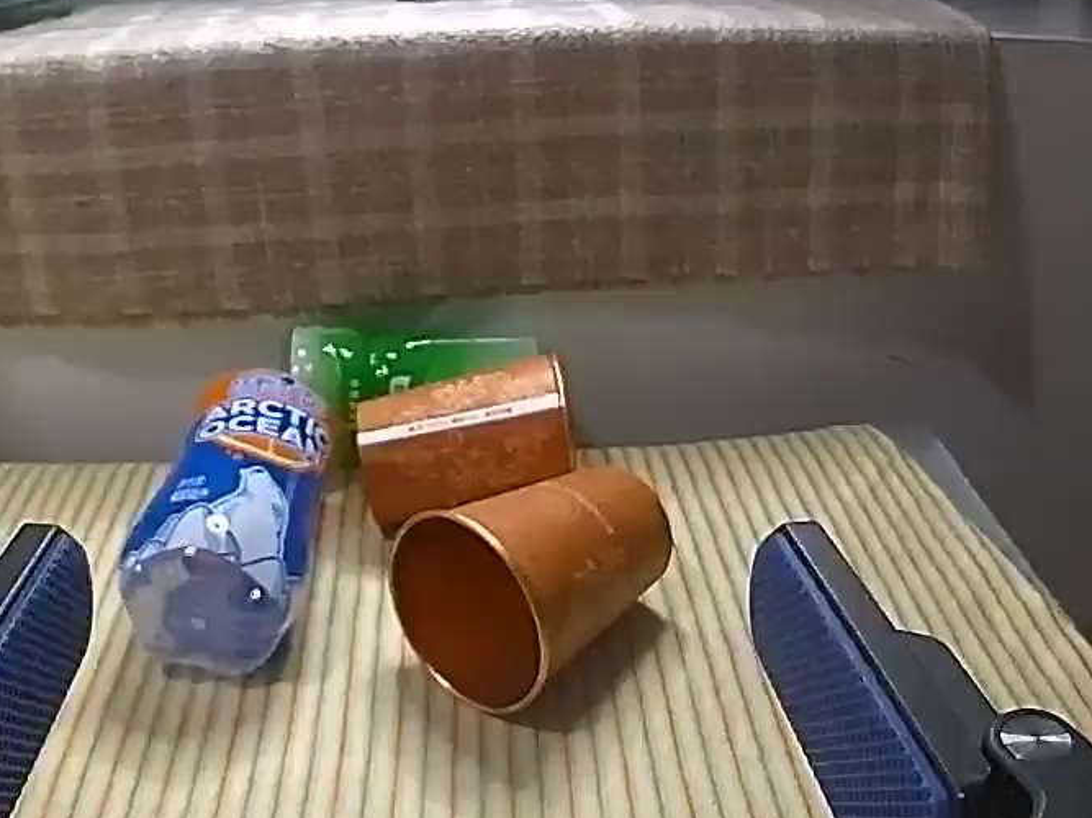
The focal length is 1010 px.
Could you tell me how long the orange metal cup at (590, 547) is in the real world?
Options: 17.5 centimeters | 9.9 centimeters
9.9 centimeters
